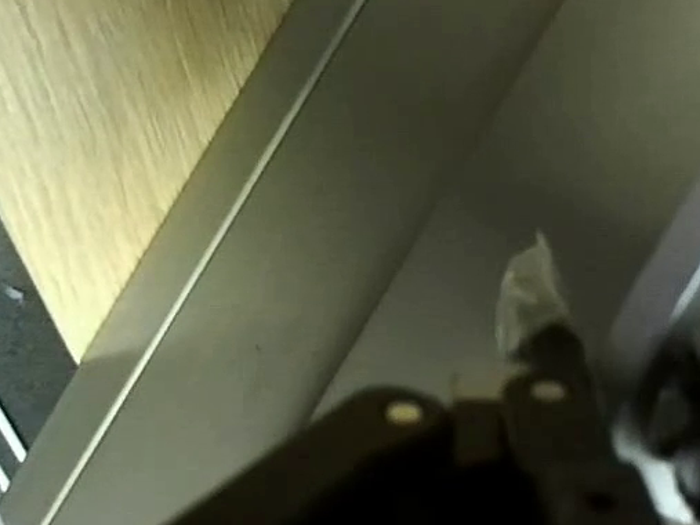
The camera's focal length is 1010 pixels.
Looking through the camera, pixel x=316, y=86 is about 32.4 centimetres away.
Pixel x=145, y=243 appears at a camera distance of 37.1 centimetres.
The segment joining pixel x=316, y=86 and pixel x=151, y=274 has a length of 9.2 centimetres.
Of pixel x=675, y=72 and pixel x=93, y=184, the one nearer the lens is pixel x=675, y=72.
